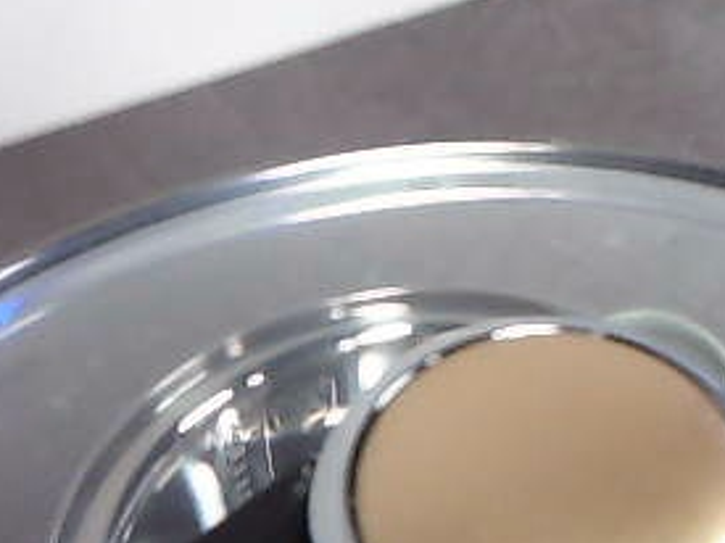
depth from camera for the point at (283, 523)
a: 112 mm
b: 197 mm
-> a
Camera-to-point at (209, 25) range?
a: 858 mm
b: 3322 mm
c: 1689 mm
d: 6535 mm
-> a
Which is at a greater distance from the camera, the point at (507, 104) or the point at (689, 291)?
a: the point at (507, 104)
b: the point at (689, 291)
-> a
